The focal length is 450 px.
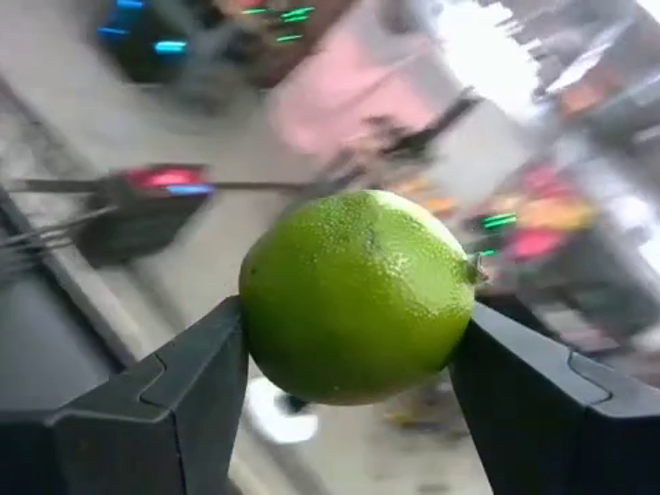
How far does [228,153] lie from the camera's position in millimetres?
3248

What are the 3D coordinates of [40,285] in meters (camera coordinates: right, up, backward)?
(-0.288, -0.038, -0.433)

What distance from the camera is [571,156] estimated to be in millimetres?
2851

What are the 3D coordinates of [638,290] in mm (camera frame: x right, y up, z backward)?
(1847, -259, -2716)

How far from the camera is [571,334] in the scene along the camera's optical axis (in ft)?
8.85

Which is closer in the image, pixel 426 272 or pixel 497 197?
pixel 426 272

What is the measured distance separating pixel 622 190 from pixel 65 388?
318.5 cm

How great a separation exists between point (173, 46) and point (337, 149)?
4.319 feet

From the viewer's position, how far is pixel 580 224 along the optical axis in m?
2.85

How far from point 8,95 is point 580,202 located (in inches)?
123.63

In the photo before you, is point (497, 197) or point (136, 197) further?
point (497, 197)

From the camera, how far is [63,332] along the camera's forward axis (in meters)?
0.42

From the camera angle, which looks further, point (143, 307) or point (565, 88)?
point (565, 88)

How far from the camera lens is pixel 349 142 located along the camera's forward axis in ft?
10.76

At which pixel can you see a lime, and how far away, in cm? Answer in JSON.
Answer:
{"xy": [356, 297], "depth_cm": 8.4}

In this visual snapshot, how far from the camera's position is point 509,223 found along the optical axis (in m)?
2.95

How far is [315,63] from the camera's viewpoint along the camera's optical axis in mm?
3348

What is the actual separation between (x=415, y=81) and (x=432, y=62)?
6.37 inches
